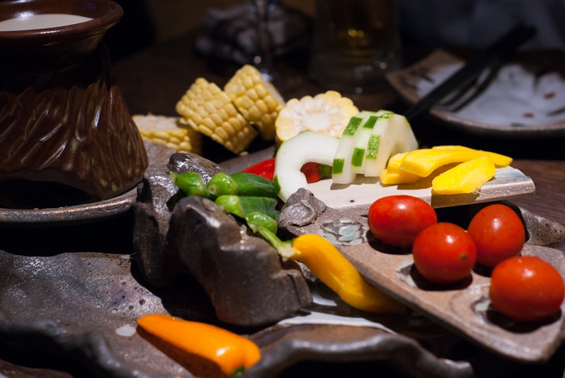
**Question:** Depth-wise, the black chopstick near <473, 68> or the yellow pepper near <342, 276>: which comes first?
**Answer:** the yellow pepper

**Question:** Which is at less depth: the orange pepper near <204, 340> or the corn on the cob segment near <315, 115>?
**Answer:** the orange pepper

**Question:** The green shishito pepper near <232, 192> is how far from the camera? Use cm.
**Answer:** 42.9 centimetres

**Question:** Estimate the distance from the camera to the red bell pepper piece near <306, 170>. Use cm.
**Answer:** 49.2 centimetres

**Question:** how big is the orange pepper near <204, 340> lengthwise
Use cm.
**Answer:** 5.8 centimetres

